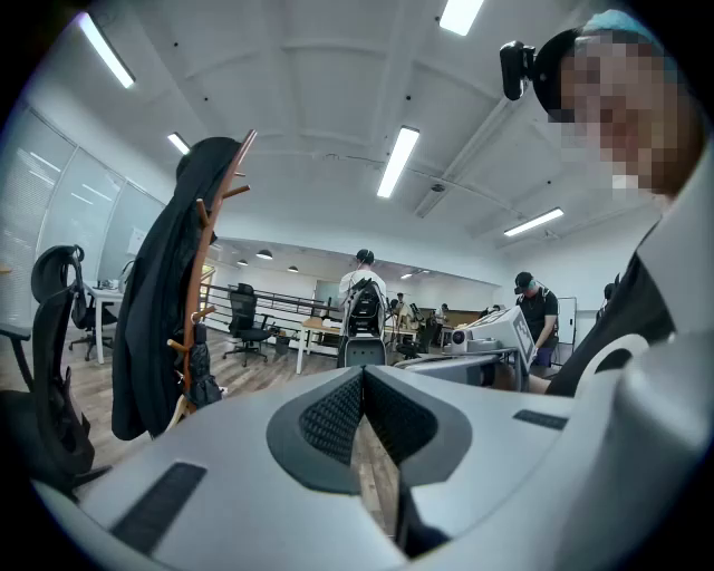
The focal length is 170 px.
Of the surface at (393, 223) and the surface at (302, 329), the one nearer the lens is the surface at (302, 329).
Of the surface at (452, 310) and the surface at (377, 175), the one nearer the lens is the surface at (377, 175).
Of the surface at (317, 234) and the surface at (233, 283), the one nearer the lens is the surface at (317, 234).
